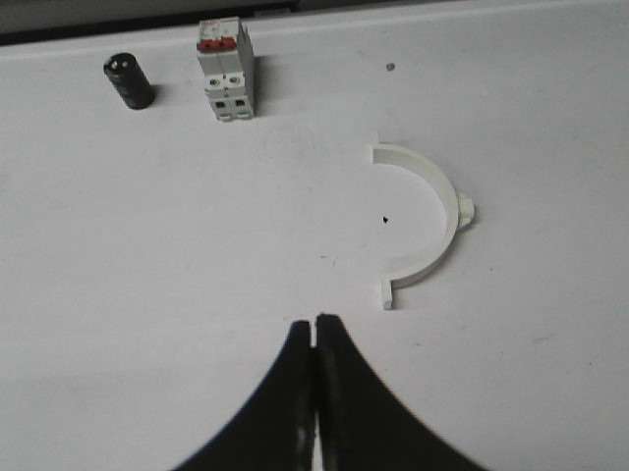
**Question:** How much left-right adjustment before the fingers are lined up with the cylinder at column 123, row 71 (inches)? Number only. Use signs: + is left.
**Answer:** 6.8

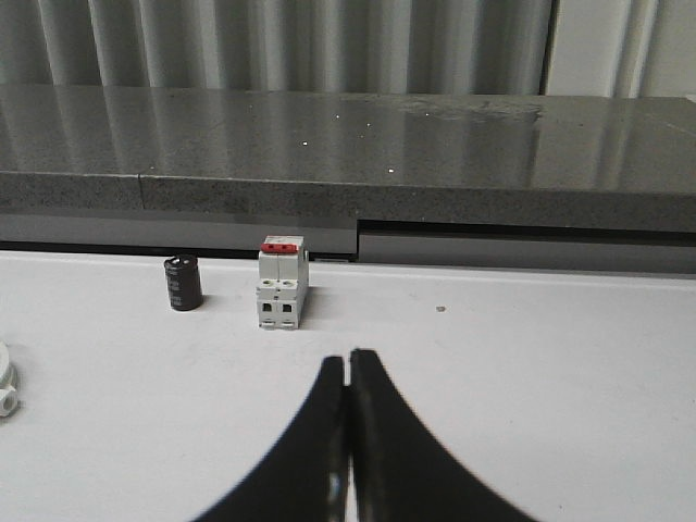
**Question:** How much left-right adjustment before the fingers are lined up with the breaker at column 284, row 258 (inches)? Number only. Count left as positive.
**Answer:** 2.3

